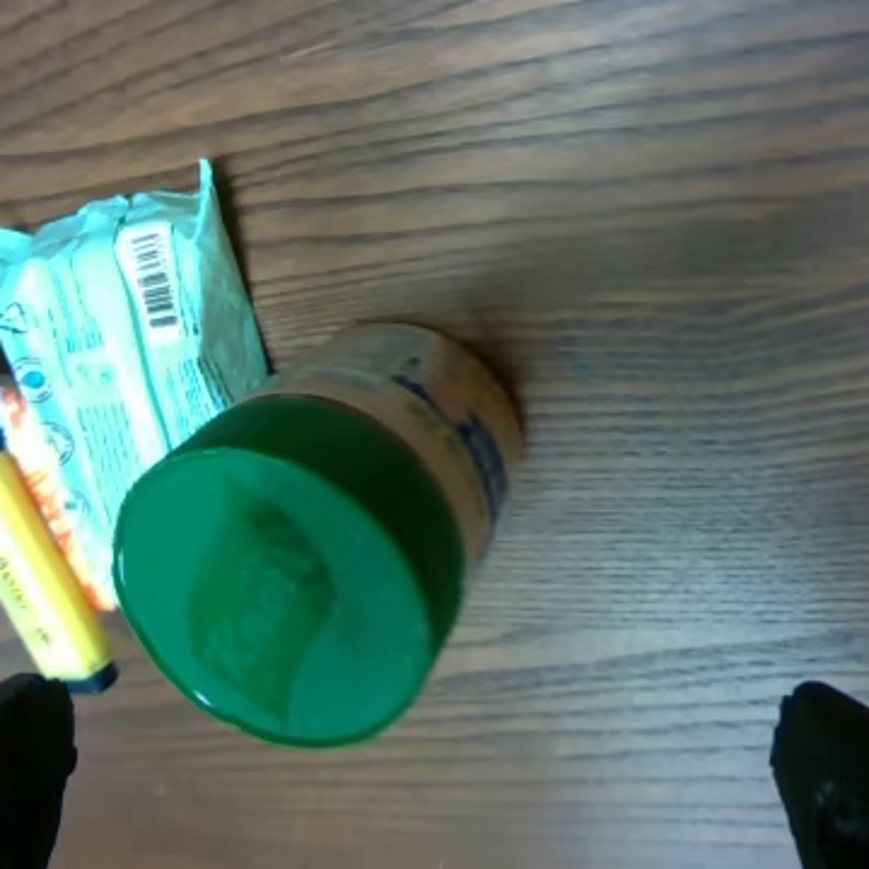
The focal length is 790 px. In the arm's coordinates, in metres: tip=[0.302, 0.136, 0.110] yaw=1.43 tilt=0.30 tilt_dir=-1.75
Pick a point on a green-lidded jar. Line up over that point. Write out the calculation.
Green-lidded jar: pixel (307, 520)
Spot straight below the gripper: (567, 388)
Error right in the image ≈ -0.033 m
Error up in the image ≈ 0.002 m
Image right, in the arm's axes = (cos(yaw), sin(yaw)) = (cos(1.43), sin(1.43)) = (0.140, 0.990)
Image up, in the arm's axes = (-sin(yaw), cos(yaw)) = (-0.990, 0.140)
Move = error right × image right + error up × image up = -0.033 × (0.140, 0.990) + 0.002 × (-0.990, 0.140) = (-0.007, -0.032) m
New position = tip + move = (0.302, 0.136) + (-0.007, -0.032) = (0.295, 0.104) m
Distance to move = √((-0.007)² + (-0.032)²) = 0.033 m
Already lined up (within 0.02 m)? 0.033 ≥ 0.02, so no
